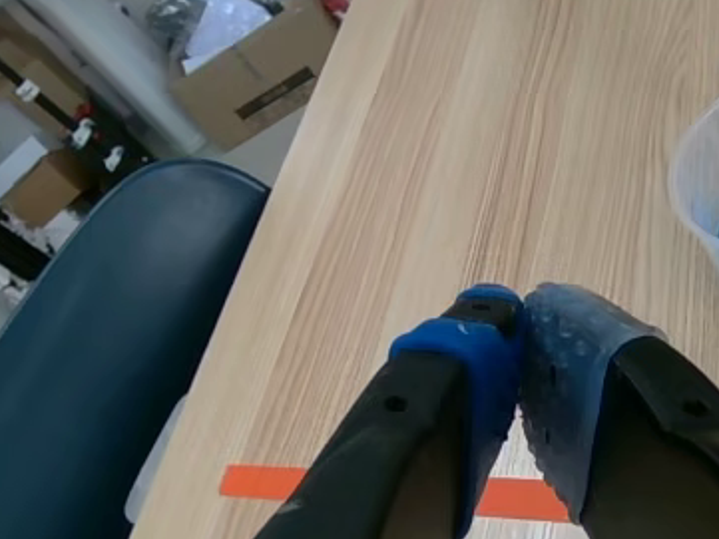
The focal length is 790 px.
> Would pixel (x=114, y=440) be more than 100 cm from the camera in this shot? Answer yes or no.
no
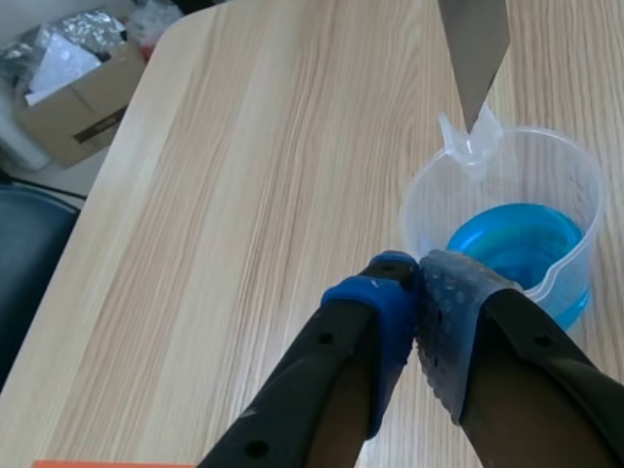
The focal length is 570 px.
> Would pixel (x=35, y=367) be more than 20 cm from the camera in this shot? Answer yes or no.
yes
